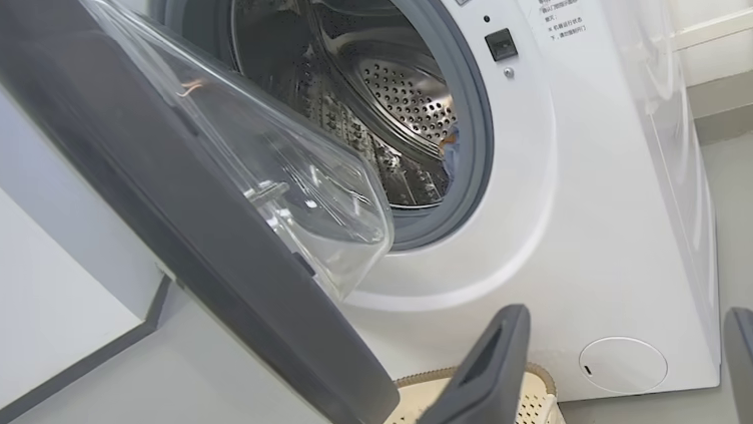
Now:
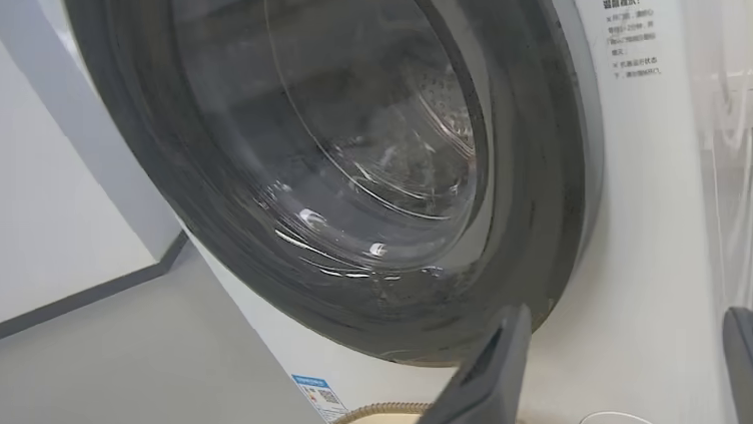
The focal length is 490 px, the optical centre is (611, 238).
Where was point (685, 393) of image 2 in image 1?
[663, 306]
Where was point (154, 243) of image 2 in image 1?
[136, 304]
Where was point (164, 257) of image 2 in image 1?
[148, 315]
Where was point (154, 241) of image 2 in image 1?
[135, 302]
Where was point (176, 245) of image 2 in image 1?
[157, 302]
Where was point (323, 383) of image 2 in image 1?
hidden
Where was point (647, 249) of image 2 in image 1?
[605, 183]
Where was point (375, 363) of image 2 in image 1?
[388, 346]
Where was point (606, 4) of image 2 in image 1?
out of view
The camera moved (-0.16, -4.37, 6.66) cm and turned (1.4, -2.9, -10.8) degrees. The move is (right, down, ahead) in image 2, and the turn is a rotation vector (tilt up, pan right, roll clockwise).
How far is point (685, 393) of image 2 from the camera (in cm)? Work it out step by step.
In image 1: (663, 306)
Lens distortion: small
Corrected for the turn = (663, 306) rotated by (-1.4, 2.9, 10.8) degrees = (673, 330)
Parallax in y = 330 − 393 = -63 px
Pixels from centre = 330 − 238 = 92 px
Depth = (focal length × move down − pixels from centre × move ahead) ÷ parallax = (490 × (-4.37) − 92 × 6.66) ÷ (-63) = (-2141.3 − 612.72) ÷ (-63) = -2754.02 ÷ (-63) = 43.7 cm
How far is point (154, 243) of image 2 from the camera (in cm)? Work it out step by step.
In image 1: (136, 304)
Lens distortion: too large to triangulate
Depth ≈ 132.2 cm
